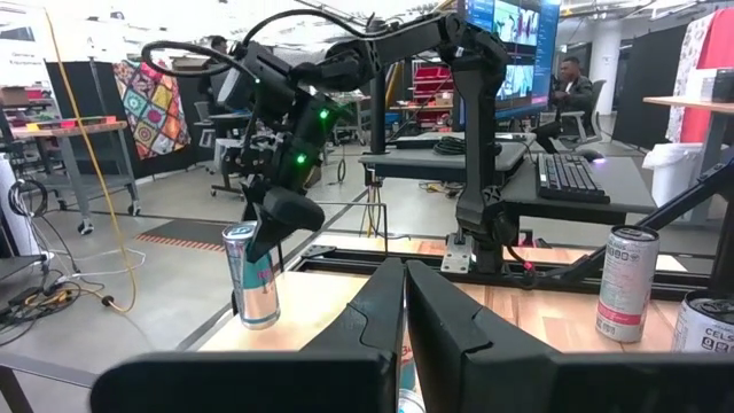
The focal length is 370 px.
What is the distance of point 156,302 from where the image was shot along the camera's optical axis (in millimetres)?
2292

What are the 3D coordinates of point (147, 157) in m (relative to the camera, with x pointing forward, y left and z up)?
(5.256, 3.179, 0.744)

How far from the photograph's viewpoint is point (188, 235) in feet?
10.827

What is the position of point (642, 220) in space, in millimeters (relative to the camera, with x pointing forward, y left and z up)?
(577, -428, -17)

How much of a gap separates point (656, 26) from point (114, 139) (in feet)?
20.989

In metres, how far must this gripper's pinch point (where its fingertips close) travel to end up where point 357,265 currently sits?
0.637

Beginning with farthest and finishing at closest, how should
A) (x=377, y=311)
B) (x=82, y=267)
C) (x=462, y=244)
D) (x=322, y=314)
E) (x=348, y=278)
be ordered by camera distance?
(x=82, y=267) > (x=462, y=244) > (x=348, y=278) > (x=322, y=314) > (x=377, y=311)

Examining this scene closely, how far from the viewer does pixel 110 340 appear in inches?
76.93

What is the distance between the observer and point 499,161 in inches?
41.14

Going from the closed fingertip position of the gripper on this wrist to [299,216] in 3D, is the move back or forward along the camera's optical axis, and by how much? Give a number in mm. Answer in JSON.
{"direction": "forward", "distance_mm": 293}

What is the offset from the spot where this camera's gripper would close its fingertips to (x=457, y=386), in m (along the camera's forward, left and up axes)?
(-0.048, -0.004, -0.010)

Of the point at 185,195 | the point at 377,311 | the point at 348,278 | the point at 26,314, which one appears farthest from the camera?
the point at 185,195

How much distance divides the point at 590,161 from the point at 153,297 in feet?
8.177

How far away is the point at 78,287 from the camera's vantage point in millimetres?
2512

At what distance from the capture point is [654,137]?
425.5 centimetres

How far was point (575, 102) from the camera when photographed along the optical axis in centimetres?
408.1

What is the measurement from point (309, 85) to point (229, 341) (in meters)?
0.347

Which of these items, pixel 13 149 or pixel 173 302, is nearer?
pixel 173 302

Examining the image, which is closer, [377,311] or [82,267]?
[377,311]

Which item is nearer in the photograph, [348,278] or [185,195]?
[348,278]

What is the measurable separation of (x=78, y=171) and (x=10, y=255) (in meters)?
1.039

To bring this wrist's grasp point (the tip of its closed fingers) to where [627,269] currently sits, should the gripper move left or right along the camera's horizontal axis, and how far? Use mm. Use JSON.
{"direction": "right", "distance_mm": 324}

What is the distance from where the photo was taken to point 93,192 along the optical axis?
3749 millimetres

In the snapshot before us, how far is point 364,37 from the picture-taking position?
1.452ft

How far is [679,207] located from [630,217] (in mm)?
352

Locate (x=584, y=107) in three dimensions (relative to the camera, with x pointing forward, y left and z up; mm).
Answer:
(4085, -2373, 1138)

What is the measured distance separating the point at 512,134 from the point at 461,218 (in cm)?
81.8
